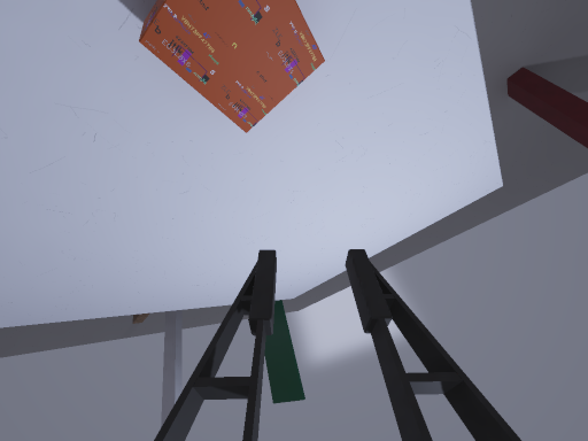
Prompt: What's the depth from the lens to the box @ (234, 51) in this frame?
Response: That's 17.9 cm.

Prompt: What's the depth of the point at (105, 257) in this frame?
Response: That's 44.6 cm.

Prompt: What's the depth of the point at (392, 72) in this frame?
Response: That's 28.1 cm.

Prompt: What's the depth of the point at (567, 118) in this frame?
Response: That's 94.9 cm.

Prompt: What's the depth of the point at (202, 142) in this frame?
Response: That's 29.1 cm.

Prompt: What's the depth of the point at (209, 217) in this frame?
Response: That's 43.0 cm.

